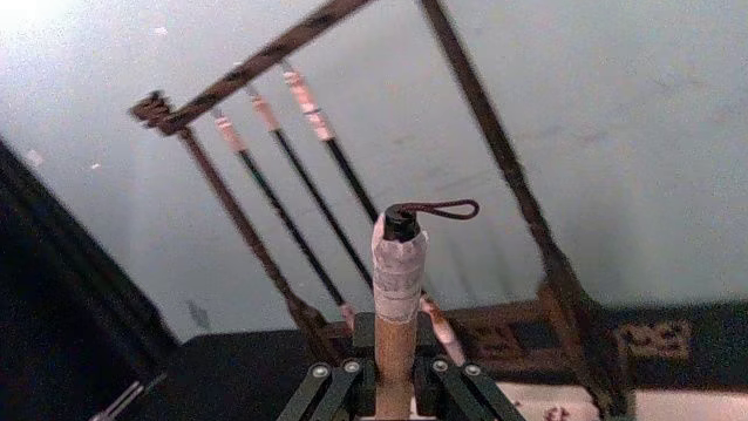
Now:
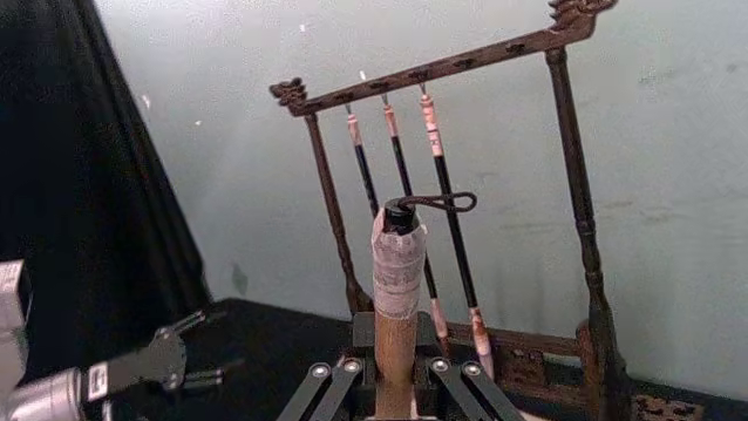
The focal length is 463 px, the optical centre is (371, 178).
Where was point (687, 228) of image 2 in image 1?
[626, 138]
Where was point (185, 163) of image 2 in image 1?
[98, 211]
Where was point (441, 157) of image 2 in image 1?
[333, 140]
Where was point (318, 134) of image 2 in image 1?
[198, 148]
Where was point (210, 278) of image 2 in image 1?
[170, 322]
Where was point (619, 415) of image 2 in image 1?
[606, 369]
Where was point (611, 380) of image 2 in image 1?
[587, 331]
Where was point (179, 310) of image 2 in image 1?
[145, 364]
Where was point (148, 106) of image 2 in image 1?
[38, 161]
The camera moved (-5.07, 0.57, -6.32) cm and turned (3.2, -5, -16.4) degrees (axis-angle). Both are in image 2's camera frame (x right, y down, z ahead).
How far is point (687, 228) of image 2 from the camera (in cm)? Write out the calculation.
Same point in image 1: (626, 138)
Lens distortion: small
Without the rotation = (626, 138) rotated by (-3.2, 5, 16.4) degrees = (679, 246)
Shift in y = 246 - 228 = 18 px
Pixels from centre = 246 - 178 = 68 px
Depth = (focal length * move down - pixels from centre * move ahead) / shift = (463 * 0.57 - 68 * (-6.32)) / 18 = (263.91 - (-429.76)) / 18 = 693.67 / 18 = 38.5 cm
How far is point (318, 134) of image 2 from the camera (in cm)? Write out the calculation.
Same point in image 1: (198, 148)
Lens distortion: small
Without the rotation = (198, 148) rotated by (-3.2, 5, 16.4) degrees = (254, 134)
Shift in x = 254 - 318 = -64 px
Pixels from centre = 254 - 371 = -117 px
Depth = (focal length * move right - pixels from centre * move ahead) / shift = (463 * (-5.07) - (-117) * (-6.32)) / (-64) = (-2347.41 - 739.44) / (-64) = -3086.85 / (-64) = 48.2 cm
